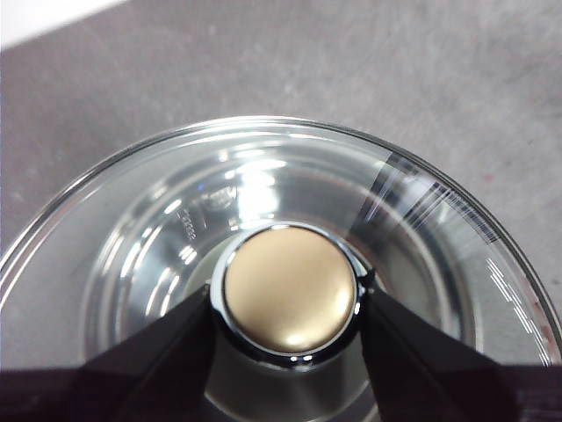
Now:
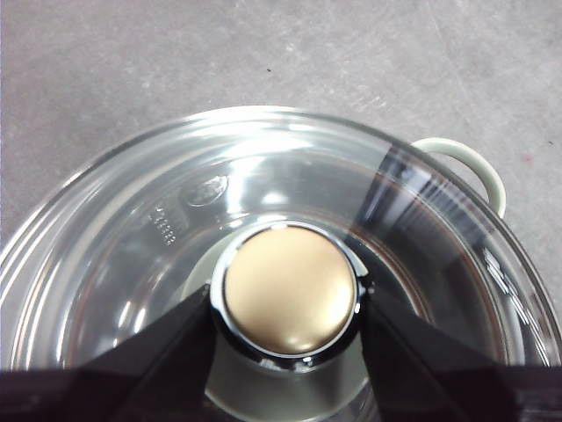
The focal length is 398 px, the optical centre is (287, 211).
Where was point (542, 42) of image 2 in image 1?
[502, 80]
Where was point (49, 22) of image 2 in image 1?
[89, 68]
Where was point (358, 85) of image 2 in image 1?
[345, 118]
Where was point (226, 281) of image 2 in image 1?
moved
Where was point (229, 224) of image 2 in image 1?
[238, 216]
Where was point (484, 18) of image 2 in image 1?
[452, 61]
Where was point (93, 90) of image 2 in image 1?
[126, 124]
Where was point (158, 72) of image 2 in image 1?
[179, 109]
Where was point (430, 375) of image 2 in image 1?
on the gripper
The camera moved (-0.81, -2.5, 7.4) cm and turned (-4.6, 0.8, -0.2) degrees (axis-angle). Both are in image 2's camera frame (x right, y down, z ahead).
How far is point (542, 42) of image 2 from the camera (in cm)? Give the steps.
Match in image 1: (502, 80)
Lens distortion: small
Corrected for the turn = (502, 80) rotated by (4.6, -0.8, 0.2) degrees = (502, 45)
Disparity in x = 502 - 542 = -40 px
Pixels from centre = 502 - 287 = 215 px
Depth = (focal length × move right - pixels from centre × move ahead) / disparity = (398 × (-0.81) - 215 × 7.4) / (-40) = (-322.38 - 1591) / (-40) = -1913.38 / (-40) = 47.8 cm
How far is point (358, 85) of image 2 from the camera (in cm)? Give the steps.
Match in image 1: (345, 118)
Lens distortion: small
Corrected for the turn = (345, 118) rotated by (4.6, -0.8, 0.2) degrees = (341, 84)
Disparity in x = 341 - 358 = -17 px
Pixels from centre = 341 - 287 = 54 px
Depth = (focal length × move right - pixels from centre × move ahead) / disparity = (398 × (-0.81) - 54 × 7.4) / (-17) = (-322.38 - 399.6) / (-17) = -721.98 / (-17) = 42.5 cm
